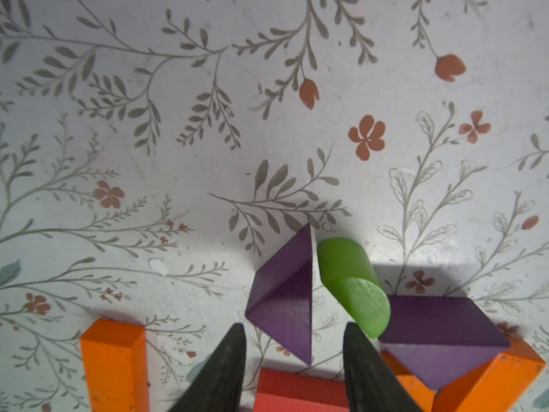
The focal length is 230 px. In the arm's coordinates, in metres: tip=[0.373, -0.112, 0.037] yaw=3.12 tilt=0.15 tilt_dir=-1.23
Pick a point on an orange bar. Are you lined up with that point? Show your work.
Orange bar: pixel (112, 364)
Spot straight below the gripper: (299, 324)
Gap right in the image ~ -0.106 m
Gap up in the image ~ -0.044 m
Image right, in the arm's axes = (cos(yaw), sin(yaw)) = (cos(3.12), sin(3.12)) = (-1.000, 0.022)
Image up, in the arm's axes = (-sin(yaw), cos(yaw)) = (-0.022, -1.000)
Move = gap right * image right + gap up * image up = -0.106 * (-1.000, 0.022) + (-0.044) * (-0.022, -1.000) = (0.107, 0.042) m
New position = tip + move = (0.373, -0.112) + (0.107, 0.042) = (0.480, -0.070) m
Length of the move = sqrt(0.107**2 + 0.042**2) = 0.115 m
Lined up (within 0.02 m)? 0.115 >= 0.02, so no
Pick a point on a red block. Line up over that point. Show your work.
Red block: pixel (298, 388)
Spot straight below the gripper: (299, 324)
Gap right in the image ~ -0.002 m
Gap up in the image ~ -0.067 m
Image right, in the arm's axes = (cos(yaw), sin(yaw)) = (cos(3.12), sin(3.12)) = (-1.000, 0.022)
Image up, in the arm's axes = (-sin(yaw), cos(yaw)) = (-0.022, -1.000)
Move = gap right * image right + gap up * image up = -0.002 * (-1.000, 0.022) + (-0.067) * (-0.022, -1.000) = (0.003, 0.067) m
New position = tip + move = (0.373, -0.112) + (0.003, 0.067) = (0.376, -0.045) m
Length of the move = sqrt(0.003**2 + 0.067**2) = 0.067 m
Lined up before the move (within 0.02 m)? 0.067 >= 0.02, so no
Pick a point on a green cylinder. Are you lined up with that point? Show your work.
Green cylinder: pixel (352, 282)
Spot straight below the gripper: (299, 324)
Gap right in the image ~ 0.023 m
Gap up in the image ~ 0.018 m
Image right, in the arm's axes = (cos(yaw), sin(yaw)) = (cos(3.12), sin(3.12)) = (-1.000, 0.022)
Image up, in the arm's axes = (-sin(yaw), cos(yaw)) = (-0.022, -1.000)
Move = gap right * image right + gap up * image up = 0.023 * (-1.000, 0.022) + 0.018 * (-0.022, -1.000) = (-0.023, -0.017) m
New position = tip + move = (0.373, -0.112) + (-0.023, -0.017) = (0.350, -0.129) m
Length of the move = sqrt((-0.023)**2 + (-0.017)**2) = 0.029 m
Lined up (within 0.02 m)? 0.029 >= 0.02, so no
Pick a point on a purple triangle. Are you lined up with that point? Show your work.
Purple triangle: pixel (287, 302)
Spot straight below the gripper: (299, 324)
Gap right in the image ~ -0.005 m
Gap up in the image ~ 0.010 m
Image right, in the arm's axes = (cos(yaw), sin(yaw)) = (cos(3.12), sin(3.12)) = (-1.000, 0.022)
Image up, in the arm's axes = (-sin(yaw), cos(yaw)) = (-0.022, -1.000)
Move = gap right * image right + gap up * image up = -0.005 * (-1.000, 0.022) + 0.010 * (-0.022, -1.000) = (0.005, -0.010) m
New position = tip + move = (0.373, -0.112) + (0.005, -0.010) = (0.378, -0.122) m
Length of the move = sqrt(0.005**2 + (-0.010)**2) = 0.011 m
Lined up (within 0.02 m)? 0.011 < 0.02, so yes
